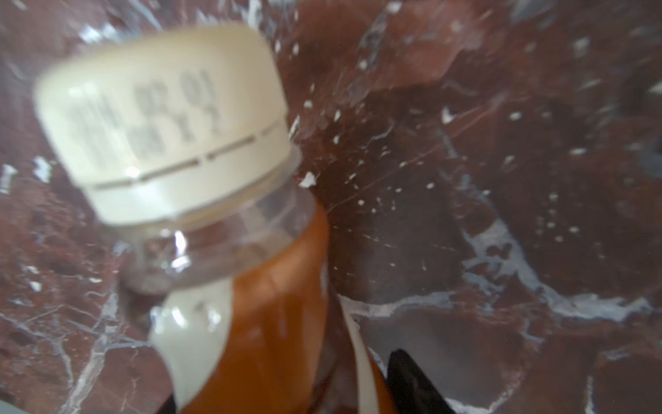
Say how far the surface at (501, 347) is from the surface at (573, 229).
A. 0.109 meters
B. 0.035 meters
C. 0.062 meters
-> C.
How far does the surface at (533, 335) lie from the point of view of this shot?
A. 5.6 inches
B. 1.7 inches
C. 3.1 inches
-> A.
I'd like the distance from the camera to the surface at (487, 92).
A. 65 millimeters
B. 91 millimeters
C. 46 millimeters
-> B.
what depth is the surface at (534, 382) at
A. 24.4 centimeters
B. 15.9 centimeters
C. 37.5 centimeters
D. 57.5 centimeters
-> B.
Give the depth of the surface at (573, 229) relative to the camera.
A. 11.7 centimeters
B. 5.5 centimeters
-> A.
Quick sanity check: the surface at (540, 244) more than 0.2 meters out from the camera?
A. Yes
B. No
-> B.
